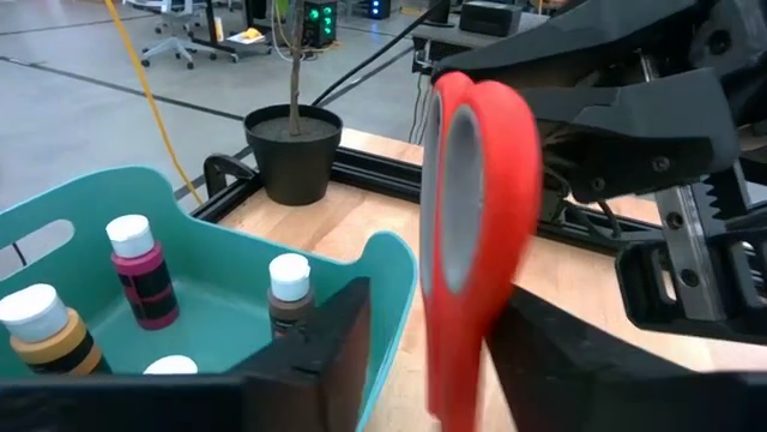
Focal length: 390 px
Input: Can you tell me which way the gripper should slide sideways to avoid the white cap @ x=32, y=310?
Output: right
Input: Can you tell me which way the gripper should slide sideways to avoid the teal bin @ x=217, y=257?
Output: right
Input: Look at the white cap @ x=32, y=310. Is the teal bin @ x=217, y=257 closer to the camera than that, or farther?
Output: farther
